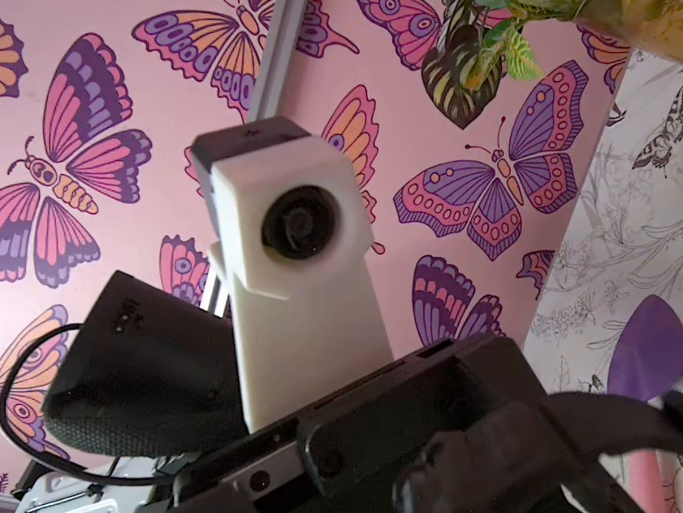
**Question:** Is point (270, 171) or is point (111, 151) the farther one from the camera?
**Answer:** point (111, 151)

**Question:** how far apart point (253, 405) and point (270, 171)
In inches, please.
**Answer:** 3.0 in

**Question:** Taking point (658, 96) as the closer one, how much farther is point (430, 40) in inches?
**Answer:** 6.9 in

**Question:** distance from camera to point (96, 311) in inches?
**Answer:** 8.7 in

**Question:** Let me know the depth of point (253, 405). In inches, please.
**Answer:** 7.1 in

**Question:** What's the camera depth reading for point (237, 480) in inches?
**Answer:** 6.0 in

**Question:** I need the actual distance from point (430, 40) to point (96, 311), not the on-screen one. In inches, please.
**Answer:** 22.4 in

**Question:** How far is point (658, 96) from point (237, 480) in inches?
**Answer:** 21.1 in

